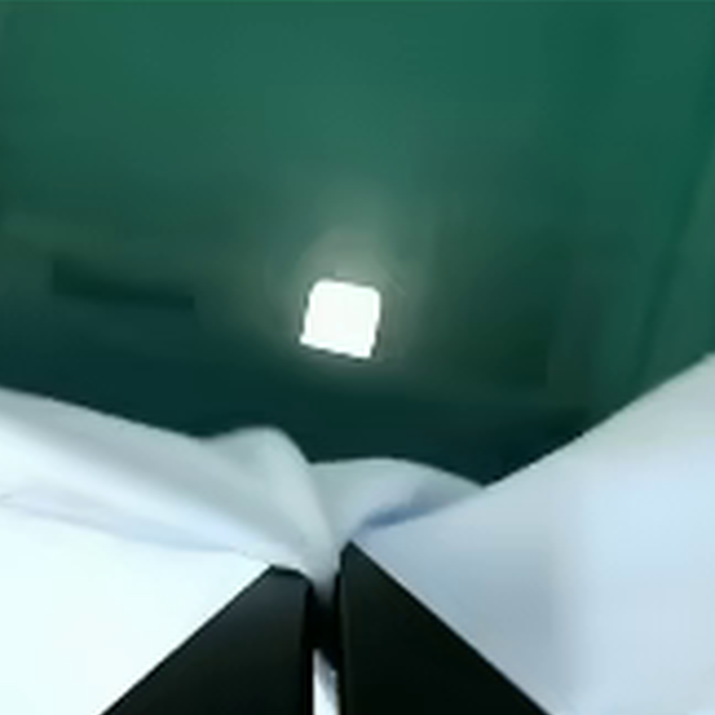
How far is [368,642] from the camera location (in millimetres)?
125

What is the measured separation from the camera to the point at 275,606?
136 millimetres

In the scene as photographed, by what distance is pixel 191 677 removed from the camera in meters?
0.113

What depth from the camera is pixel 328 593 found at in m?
0.149

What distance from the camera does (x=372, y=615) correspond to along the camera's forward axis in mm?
133

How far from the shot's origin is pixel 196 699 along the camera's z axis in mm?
108

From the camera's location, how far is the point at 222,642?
4.85 inches

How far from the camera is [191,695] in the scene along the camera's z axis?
0.357 feet

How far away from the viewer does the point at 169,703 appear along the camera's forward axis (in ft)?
0.350
